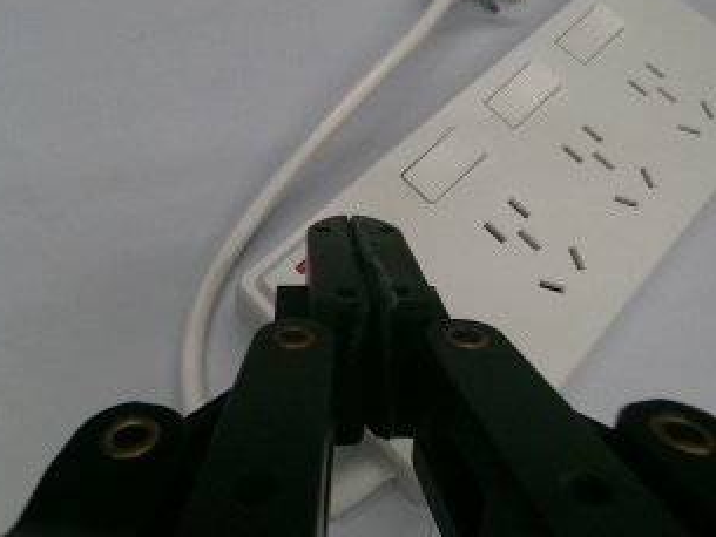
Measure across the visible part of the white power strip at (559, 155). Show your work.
True size ≈ 8.2 cm
Opposite edges: (470, 85), (669, 242)
Size in pixels = √((669 − 470)² + (242 − 85)²) = 253 px
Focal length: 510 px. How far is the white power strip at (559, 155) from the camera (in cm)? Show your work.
Distance from the camera = focal length × true size ÷ size in pixels = 510 × 8.2 ÷ 253 = 16.5 cm
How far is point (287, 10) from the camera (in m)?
0.21
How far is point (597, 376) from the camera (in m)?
0.17
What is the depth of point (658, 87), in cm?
18.5
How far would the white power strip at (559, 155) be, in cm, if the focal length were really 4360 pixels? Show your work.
Distance from the camera = focal length × true size ÷ size in pixels = 4360 × 8.2 ÷ 253 = 141.3 cm
